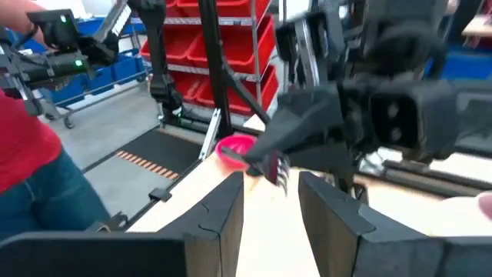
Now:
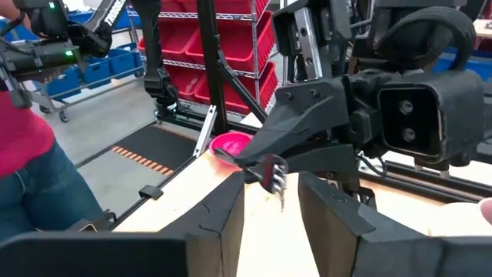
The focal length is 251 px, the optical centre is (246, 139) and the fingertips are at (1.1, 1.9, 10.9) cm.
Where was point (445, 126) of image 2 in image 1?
[425, 126]
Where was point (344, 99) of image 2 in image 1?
[339, 103]
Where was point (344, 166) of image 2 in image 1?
[339, 162]
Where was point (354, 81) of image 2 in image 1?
[347, 88]
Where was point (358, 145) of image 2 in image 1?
[352, 143]
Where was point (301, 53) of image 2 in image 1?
[301, 62]
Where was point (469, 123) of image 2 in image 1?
[445, 124]
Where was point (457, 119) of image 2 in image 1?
[435, 121]
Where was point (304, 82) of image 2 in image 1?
[303, 90]
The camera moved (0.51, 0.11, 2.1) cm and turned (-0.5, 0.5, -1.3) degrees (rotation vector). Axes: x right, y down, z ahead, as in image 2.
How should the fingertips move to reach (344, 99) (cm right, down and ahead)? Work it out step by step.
Same point in image 1: (339, 103)
Lens distortion: small
With the camera's turn undone = (339, 103) rotated by (0.5, -0.5, 1.3) degrees = (337, 103)
Parallax in x = 337 - 344 = -7 px, too small to triangulate
Estimated depth ≈ 15.5 cm
Right of the camera = (x - centre x) × depth / focal length = (344 - 246) × 15.5 / 251 = 6.1 cm
Down from the camera = (y - centre y) × depth / focal length = (99 - 139) × 15.5 / 251 = -2.5 cm
From the fingertips = (right, down, depth) - fingertips = (6.1, -2.5, 15.5) - (1.1, 1.9, 10.9) = (5.0, -4.4, 4.6) cm
Between the fingers? no
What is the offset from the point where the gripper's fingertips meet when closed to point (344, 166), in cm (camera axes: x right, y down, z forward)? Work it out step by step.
Same point in image 1: (339, 162)
Lens distortion: small
With the camera's turn undone = (339, 162) rotated by (0.5, -0.5, 1.3) degrees = (336, 162)
Parallax in x = 336 - 344 = -8 px, too small to triangulate
Estimated depth ≈ 16.9 cm
Right of the camera = (x - centre x) × depth / focal length = (344 - 246) × 16.9 / 251 = 6.6 cm
Down from the camera = (y - centre y) × depth / focal length = (166 - 139) × 16.9 / 251 = 1.8 cm
From the fingertips = (right, down, depth) - fingertips = (6.6, 1.8, 16.9) - (1.1, 1.9, 10.9) = (5.5, -0.1, 6.0) cm
Between the fingers? no
